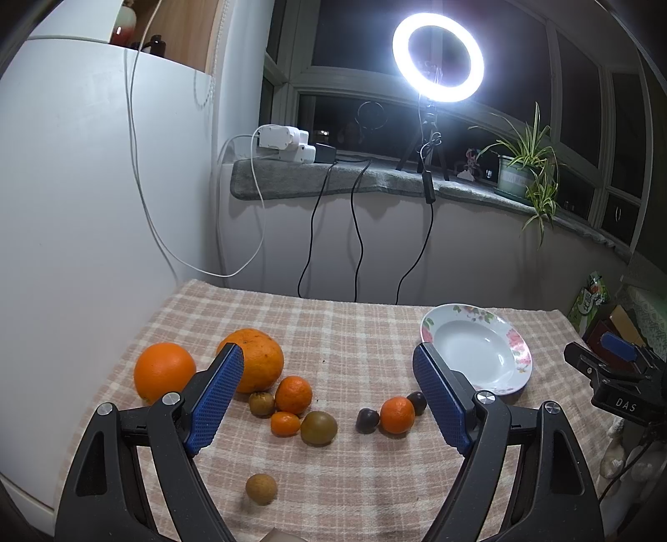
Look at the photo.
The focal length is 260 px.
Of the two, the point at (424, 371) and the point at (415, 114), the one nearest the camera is the point at (424, 371).
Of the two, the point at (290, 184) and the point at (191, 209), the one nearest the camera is the point at (191, 209).
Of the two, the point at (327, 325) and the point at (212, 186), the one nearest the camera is the point at (327, 325).
